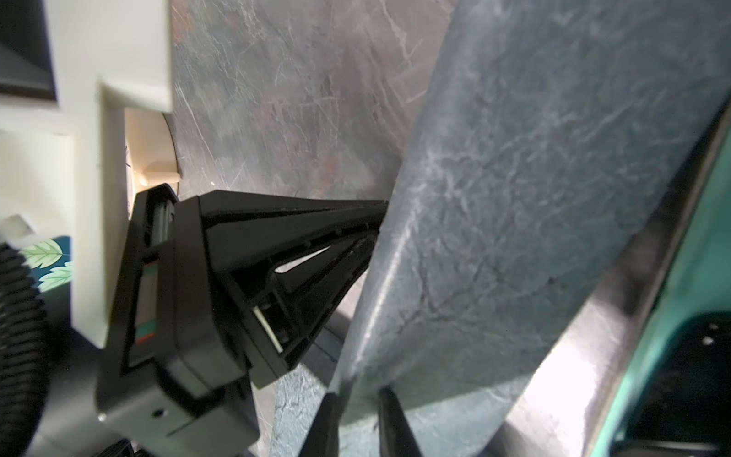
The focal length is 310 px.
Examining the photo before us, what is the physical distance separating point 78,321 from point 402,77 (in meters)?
0.14

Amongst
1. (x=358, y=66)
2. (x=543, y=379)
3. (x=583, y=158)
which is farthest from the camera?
(x=358, y=66)

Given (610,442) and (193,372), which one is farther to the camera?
(610,442)

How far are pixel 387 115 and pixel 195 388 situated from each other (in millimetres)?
130

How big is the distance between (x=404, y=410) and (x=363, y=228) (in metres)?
0.07

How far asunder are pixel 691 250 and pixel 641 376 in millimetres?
41

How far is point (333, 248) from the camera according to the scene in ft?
0.47

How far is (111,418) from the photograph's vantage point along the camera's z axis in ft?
0.21

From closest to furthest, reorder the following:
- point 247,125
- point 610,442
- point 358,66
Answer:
point 610,442 < point 358,66 < point 247,125

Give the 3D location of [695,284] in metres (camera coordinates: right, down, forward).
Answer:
(0.097, 0.016, 0.097)

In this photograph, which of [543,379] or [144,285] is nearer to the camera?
[144,285]

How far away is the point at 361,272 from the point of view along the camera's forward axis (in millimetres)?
146

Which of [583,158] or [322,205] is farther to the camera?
[322,205]

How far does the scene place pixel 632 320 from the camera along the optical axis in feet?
0.36

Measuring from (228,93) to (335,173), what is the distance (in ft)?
0.38

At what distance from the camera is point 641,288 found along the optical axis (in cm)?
10.8

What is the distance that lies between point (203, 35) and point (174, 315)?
235 mm

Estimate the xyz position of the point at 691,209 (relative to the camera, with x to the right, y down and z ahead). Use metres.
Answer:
(0.089, -0.005, 0.090)

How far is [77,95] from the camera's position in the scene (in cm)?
5.7

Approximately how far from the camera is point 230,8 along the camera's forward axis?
20.8 cm

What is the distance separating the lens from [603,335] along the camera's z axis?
11.6 centimetres

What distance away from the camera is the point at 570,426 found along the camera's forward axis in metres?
0.13

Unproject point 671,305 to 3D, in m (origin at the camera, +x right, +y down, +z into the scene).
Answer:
(0.091, 0.022, 0.098)
